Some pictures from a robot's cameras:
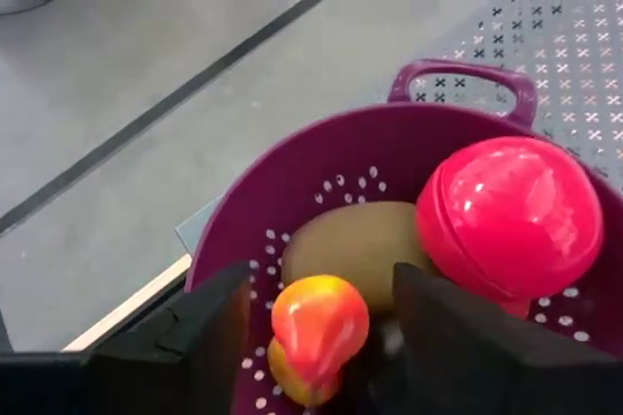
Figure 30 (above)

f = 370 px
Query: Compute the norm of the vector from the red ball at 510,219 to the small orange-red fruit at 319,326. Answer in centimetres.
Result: roughly 6.4 cm
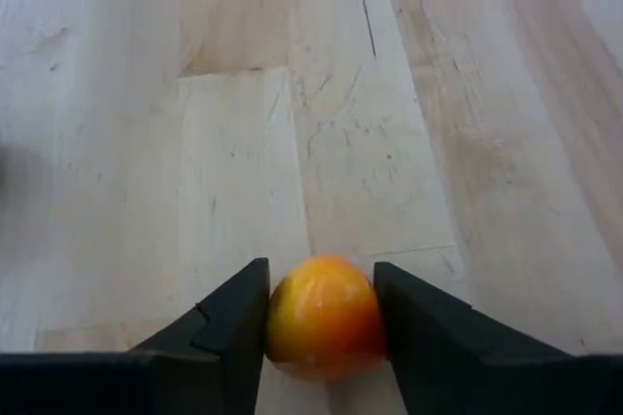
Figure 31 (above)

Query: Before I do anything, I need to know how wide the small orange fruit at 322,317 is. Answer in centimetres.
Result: roughly 2.4 cm
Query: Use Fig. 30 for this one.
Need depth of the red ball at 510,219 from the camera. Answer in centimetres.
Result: roughly 10.8 cm
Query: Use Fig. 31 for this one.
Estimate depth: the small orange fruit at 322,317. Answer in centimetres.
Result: roughly 7.1 cm
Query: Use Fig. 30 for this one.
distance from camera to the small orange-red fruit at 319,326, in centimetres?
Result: roughly 11.2 cm
